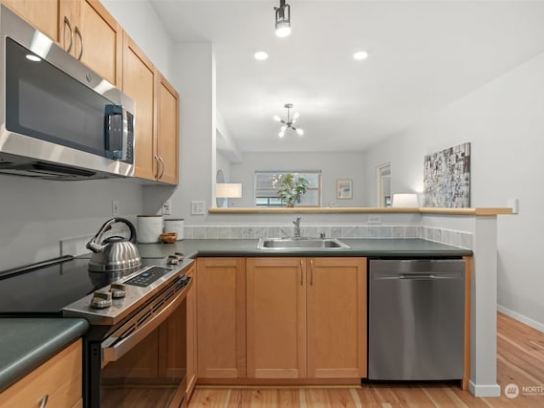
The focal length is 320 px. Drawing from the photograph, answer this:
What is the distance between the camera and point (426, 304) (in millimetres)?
1897

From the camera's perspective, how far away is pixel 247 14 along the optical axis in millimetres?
2331

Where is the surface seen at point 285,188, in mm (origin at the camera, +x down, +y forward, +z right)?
(-157, 3314, 137)

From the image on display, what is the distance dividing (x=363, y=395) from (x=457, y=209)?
127 centimetres

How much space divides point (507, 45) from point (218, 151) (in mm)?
5112

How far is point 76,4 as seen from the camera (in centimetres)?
119

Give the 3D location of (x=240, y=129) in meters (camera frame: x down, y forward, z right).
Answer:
(-1.39, 6.02, -0.59)

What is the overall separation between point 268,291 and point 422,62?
107 inches

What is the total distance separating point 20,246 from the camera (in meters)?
1.28

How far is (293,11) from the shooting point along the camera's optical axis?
7.57 ft

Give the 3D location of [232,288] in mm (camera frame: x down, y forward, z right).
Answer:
(506, 1938, -236)

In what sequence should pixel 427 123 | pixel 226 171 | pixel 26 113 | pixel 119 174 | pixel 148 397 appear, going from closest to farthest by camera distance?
pixel 26 113
pixel 148 397
pixel 119 174
pixel 427 123
pixel 226 171

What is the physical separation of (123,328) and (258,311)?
3.67 feet

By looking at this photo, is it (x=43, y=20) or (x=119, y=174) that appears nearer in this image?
(x=43, y=20)

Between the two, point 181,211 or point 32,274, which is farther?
point 181,211

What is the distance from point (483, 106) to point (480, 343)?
2.96 meters

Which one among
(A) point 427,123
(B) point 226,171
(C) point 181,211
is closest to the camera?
(C) point 181,211

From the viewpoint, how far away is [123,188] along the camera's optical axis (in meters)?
2.14

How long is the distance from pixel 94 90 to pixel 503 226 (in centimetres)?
378

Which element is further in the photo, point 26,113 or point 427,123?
point 427,123

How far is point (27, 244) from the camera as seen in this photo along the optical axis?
1.32 meters

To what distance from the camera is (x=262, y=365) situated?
1.95 m

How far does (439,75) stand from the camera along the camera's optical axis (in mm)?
3506
